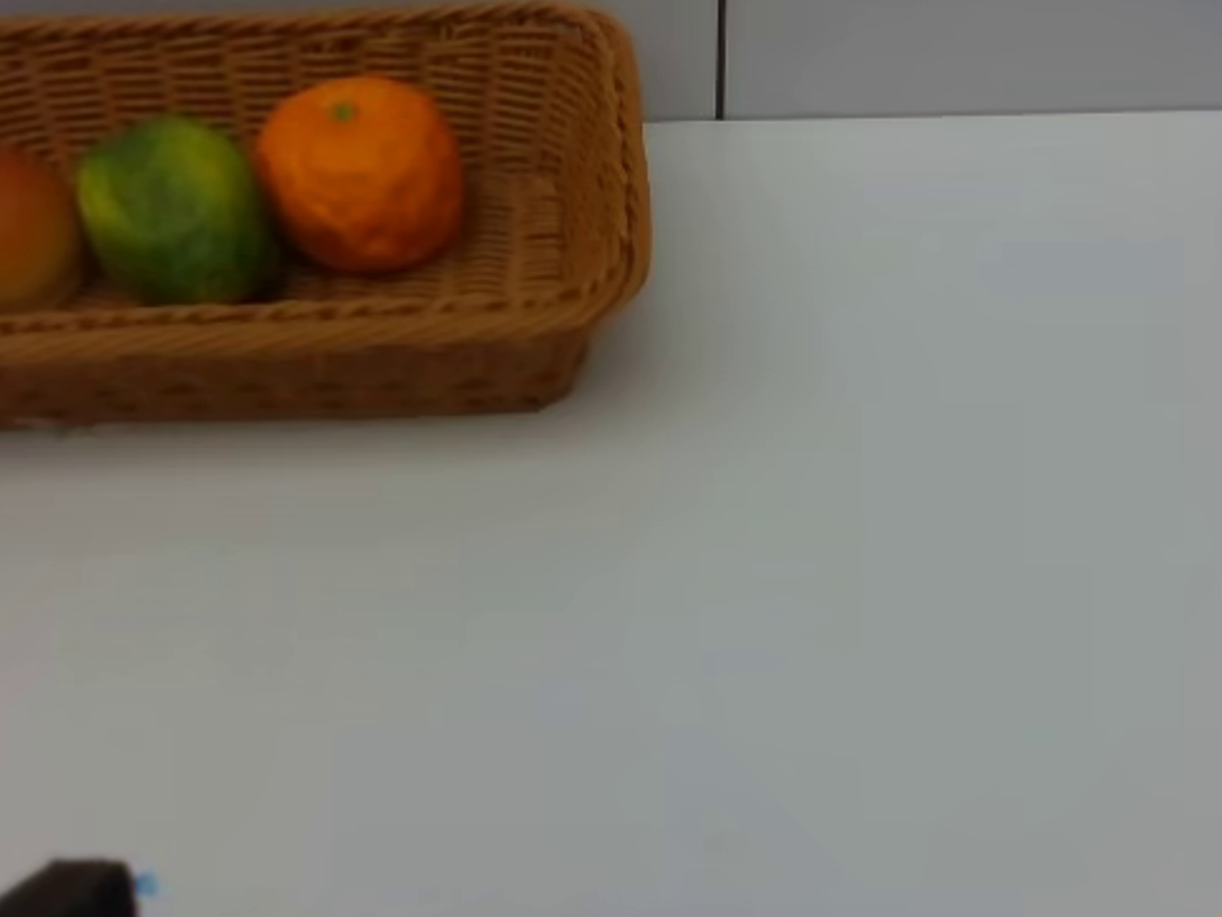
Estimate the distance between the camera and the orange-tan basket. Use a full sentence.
From the viewpoint of this photo, the orange-tan basket is 47.4 cm away.

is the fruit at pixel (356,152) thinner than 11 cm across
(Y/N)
Y

